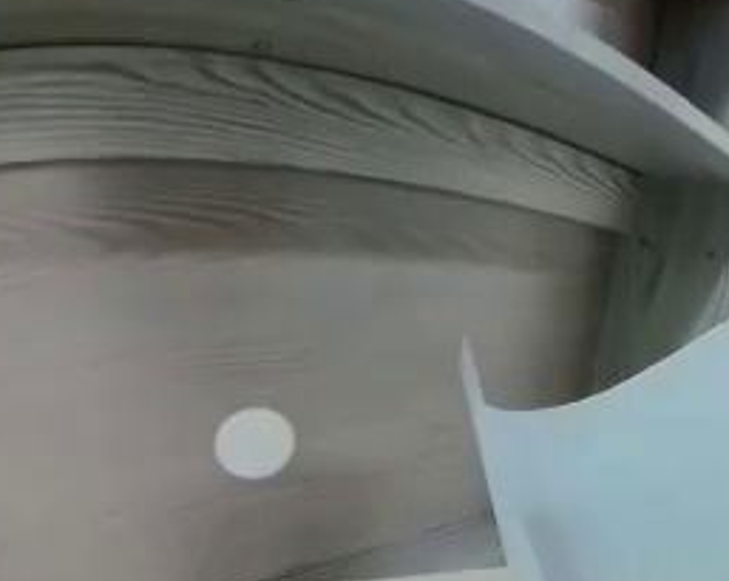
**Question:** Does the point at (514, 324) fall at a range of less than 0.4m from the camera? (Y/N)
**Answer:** Y

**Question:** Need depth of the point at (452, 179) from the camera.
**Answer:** roughly 0.281m

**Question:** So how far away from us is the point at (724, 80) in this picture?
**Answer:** roughly 0.257m

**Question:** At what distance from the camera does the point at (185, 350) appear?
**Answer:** roughly 0.261m

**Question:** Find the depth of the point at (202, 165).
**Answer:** roughly 0.245m

